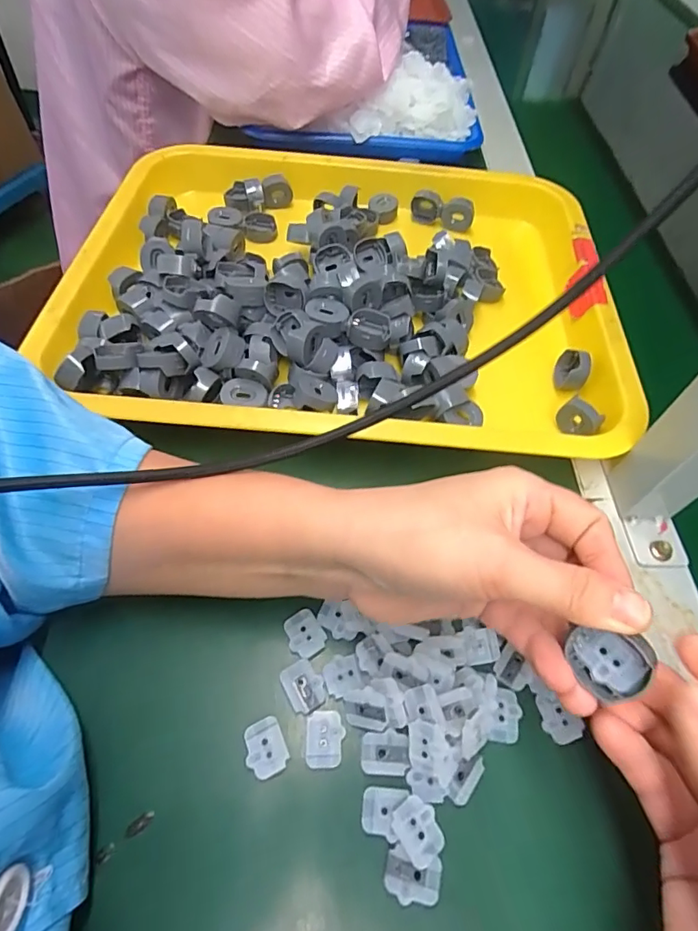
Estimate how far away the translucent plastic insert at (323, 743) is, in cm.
22.3
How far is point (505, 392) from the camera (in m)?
0.35
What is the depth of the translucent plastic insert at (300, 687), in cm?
23.6
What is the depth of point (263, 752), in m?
0.22
